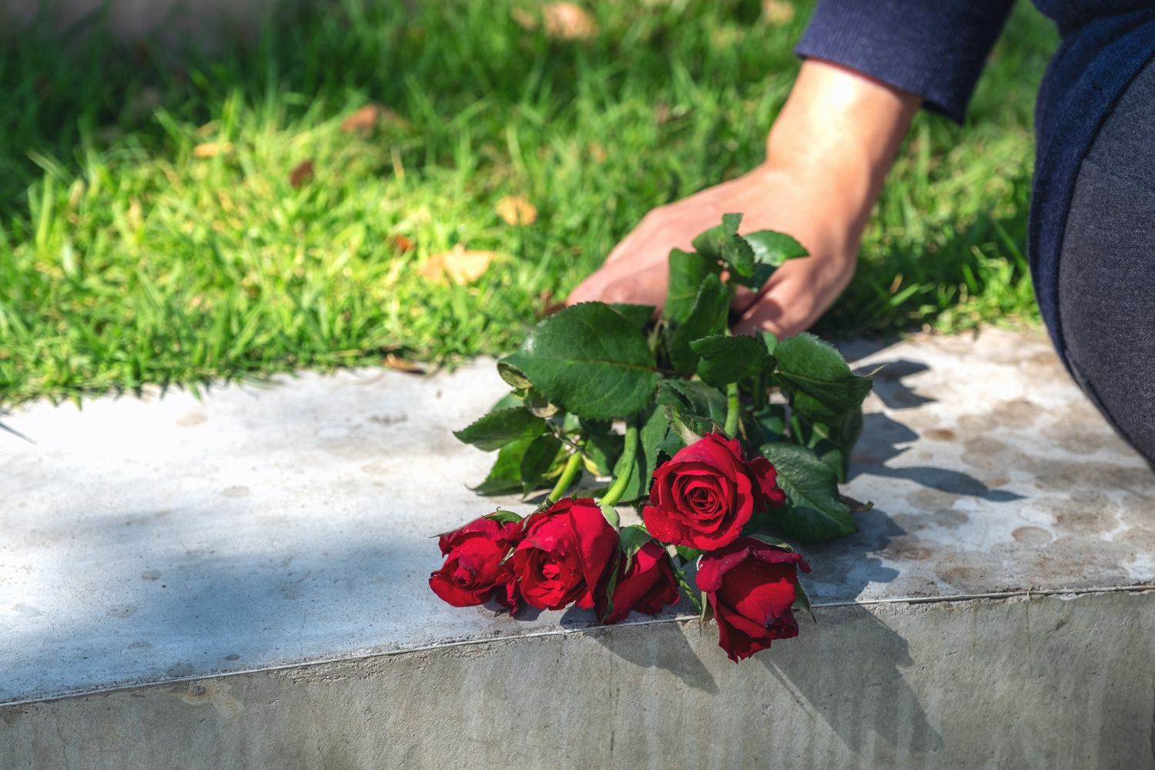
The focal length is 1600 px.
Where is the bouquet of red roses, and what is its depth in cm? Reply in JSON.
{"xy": [665, 460], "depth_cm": 81.0}
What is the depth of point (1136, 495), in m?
0.915
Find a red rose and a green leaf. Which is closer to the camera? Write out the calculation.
Red rose: pixel (709, 494), depth ≈ 73.0 cm
Green leaf: pixel (589, 362), depth ≈ 83.6 cm
Comparison: 73.0 < 83.6
Closer to the camera: red rose
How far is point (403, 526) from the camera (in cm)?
87.7
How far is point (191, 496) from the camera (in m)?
0.903
